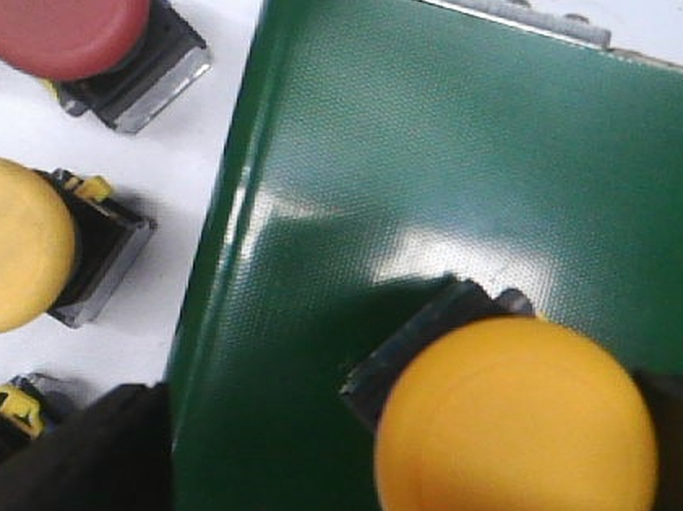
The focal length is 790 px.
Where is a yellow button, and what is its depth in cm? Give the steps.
Pixel: (516, 461)
Endpoints: (381, 418), (649, 508)
Span in pixels = sqrt((649 - 381)^2 + (508 - 418)^2) = 283 px
Actual span: about 3.7 cm
Depth = focal length * actual span / span in pixels = 790 * 3.7 / 283 = 10.3 cm
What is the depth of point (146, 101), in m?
0.223
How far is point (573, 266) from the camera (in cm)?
18.2
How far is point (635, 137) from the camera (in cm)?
18.3
